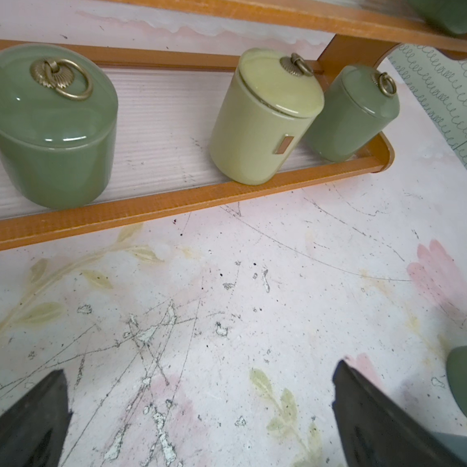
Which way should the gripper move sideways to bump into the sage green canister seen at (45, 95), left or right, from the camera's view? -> left
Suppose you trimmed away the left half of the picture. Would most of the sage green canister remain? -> no
